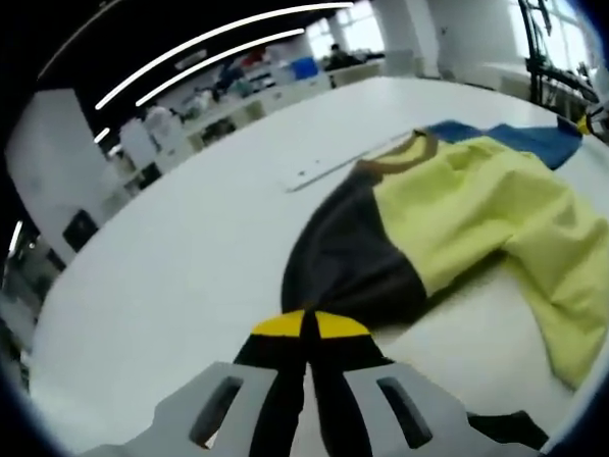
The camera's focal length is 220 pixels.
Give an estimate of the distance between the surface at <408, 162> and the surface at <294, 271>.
Close to 172 mm.
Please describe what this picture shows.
The picture shows a gripper with yellow-tipped fingers at the edge of a multicoloured garment on a white table, in a large room with long ceiling lights and cluttered counters in the background.
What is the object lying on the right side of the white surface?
It is a garment made of yellow-green, dark and blue fabric.
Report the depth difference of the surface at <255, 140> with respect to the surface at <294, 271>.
380 mm, approximately.
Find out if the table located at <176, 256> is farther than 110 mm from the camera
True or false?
true
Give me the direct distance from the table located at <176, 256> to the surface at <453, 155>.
Just about 362 mm.
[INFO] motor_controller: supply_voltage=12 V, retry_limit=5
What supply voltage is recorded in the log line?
The recorded supply voltage is 12 V.
